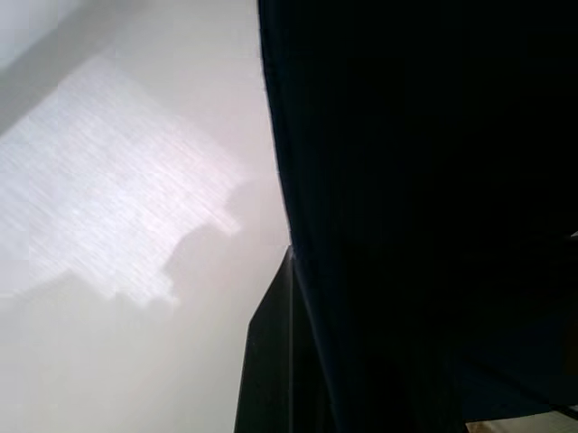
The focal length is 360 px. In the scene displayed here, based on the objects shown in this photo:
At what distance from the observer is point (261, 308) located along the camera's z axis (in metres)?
0.072

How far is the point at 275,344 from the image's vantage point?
67 mm

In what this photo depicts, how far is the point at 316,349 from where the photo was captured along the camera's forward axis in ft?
0.205
